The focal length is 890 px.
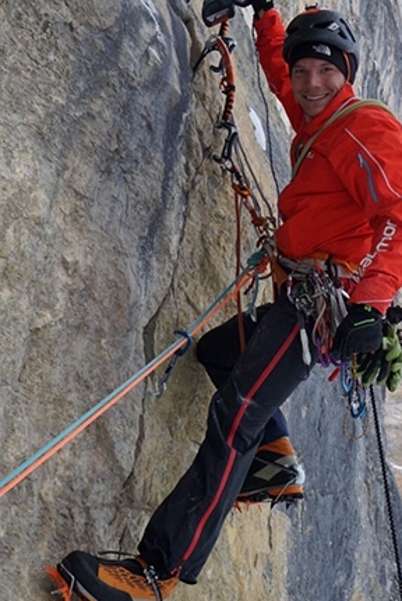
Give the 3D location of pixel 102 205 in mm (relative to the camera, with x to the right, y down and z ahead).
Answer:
(-365, -356, 3365)

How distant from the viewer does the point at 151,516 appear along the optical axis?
3343mm

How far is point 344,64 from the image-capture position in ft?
13.4

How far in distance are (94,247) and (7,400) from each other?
70 cm

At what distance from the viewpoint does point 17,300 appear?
2946mm

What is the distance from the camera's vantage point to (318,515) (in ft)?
18.7

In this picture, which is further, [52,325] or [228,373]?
[228,373]

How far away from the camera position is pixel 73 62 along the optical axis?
3.19 metres

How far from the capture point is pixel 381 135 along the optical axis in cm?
361

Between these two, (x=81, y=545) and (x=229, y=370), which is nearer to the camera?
(x=81, y=545)

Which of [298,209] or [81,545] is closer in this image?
[81,545]

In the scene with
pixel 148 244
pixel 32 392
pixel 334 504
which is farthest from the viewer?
pixel 334 504

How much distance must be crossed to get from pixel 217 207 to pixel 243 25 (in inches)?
82.0

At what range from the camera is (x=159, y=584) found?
308 cm

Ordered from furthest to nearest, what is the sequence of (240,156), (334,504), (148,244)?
(334,504)
(240,156)
(148,244)

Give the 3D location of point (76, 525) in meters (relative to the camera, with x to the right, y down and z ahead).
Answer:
(-0.42, 0.77, 3.09)

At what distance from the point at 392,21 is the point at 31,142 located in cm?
2208

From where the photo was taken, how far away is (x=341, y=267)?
3644 mm

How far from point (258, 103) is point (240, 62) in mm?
333

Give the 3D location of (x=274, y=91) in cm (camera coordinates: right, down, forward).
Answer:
(39, -110, 466)

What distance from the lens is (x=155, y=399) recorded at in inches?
144

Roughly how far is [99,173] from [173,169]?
1.94 feet

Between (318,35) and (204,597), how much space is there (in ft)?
8.42
